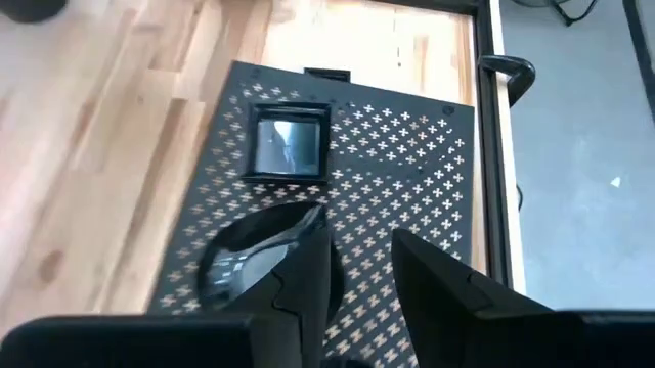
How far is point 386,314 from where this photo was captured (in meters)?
0.223

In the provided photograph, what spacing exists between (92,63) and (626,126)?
1.951 metres

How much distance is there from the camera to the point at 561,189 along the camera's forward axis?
134.1 centimetres

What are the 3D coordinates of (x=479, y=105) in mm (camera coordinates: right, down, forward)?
(201, -108, 455)

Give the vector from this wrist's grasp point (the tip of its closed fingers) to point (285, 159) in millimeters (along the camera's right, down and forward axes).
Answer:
(-45, -35, 128)

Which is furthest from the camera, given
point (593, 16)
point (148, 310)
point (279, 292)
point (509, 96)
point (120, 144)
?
point (593, 16)

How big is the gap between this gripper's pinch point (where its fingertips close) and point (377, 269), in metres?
0.132

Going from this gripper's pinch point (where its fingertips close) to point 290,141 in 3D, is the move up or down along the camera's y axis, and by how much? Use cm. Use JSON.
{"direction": "up", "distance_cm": 4.9}

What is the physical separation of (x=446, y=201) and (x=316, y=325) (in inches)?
7.88

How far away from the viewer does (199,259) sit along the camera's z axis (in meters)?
0.225

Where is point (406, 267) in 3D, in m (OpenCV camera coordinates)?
(0.020, 0.022, 0.089)

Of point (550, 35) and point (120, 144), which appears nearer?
point (120, 144)

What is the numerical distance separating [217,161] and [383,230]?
135mm

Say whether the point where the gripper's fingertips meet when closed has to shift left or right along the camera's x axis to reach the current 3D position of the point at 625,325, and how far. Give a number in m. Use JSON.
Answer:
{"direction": "right", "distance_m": 0.020}

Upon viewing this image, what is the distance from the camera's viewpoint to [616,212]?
1.327m

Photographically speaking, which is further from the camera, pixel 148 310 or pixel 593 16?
pixel 593 16

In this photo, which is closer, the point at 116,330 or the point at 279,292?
the point at 116,330

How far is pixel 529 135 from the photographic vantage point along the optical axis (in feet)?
4.660

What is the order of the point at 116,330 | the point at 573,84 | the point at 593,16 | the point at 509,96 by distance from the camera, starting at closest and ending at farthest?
the point at 116,330
the point at 509,96
the point at 573,84
the point at 593,16

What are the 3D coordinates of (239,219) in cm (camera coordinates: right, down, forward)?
(-6.7, 2.5, 23.5)

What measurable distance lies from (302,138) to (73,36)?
0.424m

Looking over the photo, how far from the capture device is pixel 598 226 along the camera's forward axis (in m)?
1.299

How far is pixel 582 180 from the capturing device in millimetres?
1364

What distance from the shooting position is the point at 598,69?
5.199 ft

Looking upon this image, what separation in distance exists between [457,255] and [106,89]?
45.7 cm

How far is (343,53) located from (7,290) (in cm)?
47.2

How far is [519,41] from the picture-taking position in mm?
1603
